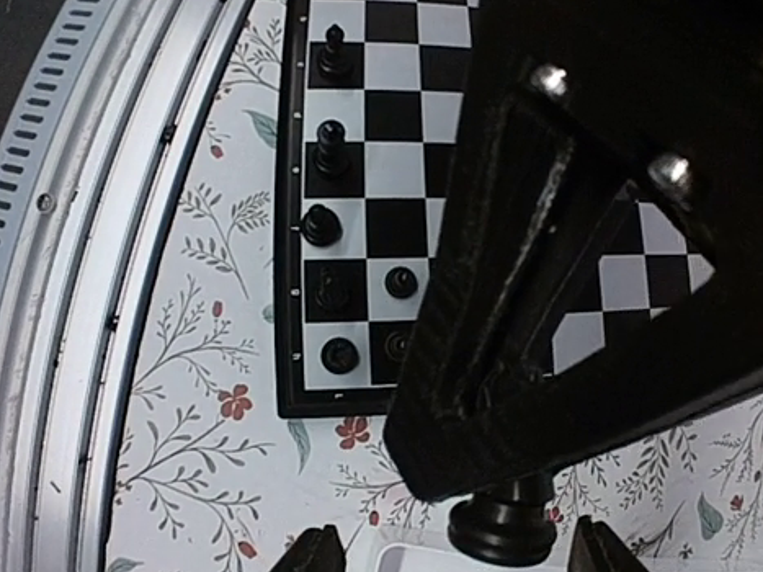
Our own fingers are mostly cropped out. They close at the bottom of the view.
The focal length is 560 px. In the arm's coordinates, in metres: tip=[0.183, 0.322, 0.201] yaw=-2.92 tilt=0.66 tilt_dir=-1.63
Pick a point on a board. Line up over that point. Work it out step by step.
Board: at (402, 7)
Spot straight below the gripper: (453, 550)
Gap right in the image ≈ 0.013 m, ignoring height (the point only appears left of the landing spot because of the viewpoint)
Gap up in the image ≈ 0.244 m
Image right, in the arm's axes = (cos(yaw), sin(yaw)) = (cos(-2.92), sin(-2.92)) = (-0.976, -0.220)
Image up, in the arm's axes = (-sin(yaw), cos(yaw)) = (0.220, -0.976)
Move = gap right × image right + gap up × image up = 0.013 × (-0.976, -0.220) + 0.244 × (0.220, -0.976) = (0.041, -0.241) m
New position = tip + move = (0.183, 0.322) + (0.041, -0.241) = (0.224, 0.081) m
Distance to move = √(0.041² + (-0.241)²) = 0.244 m
Lined up before moving (within 0.02 m)? 0.244 ≥ 0.02, so no
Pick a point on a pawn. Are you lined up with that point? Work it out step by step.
Pawn: at (334, 64)
Spot straight below the gripper: (453, 550)
Gap right in the image ≈ -0.025 m
Gap up in the image ≈ 0.197 m
Image right, in the arm's axes = (cos(yaw), sin(yaw)) = (cos(-2.92), sin(-2.92)) = (-0.976, -0.220)
Image up, in the arm's axes = (-sin(yaw), cos(yaw)) = (0.220, -0.976)
Move = gap right × image right + gap up × image up = -0.025 × (-0.976, -0.220) + 0.197 × (0.220, -0.976) = (0.068, -0.187) m
New position = tip + move = (0.183, 0.322) + (0.068, -0.187) = (0.251, 0.135) m
Distance to move = √(0.068² + (-0.187)²) = 0.199 m
Lined up (within 0.02 m)? 0.199 ≥ 0.02, so no
